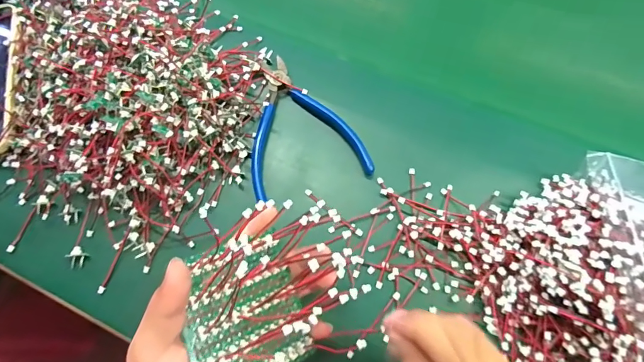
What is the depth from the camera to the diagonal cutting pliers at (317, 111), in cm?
36.4
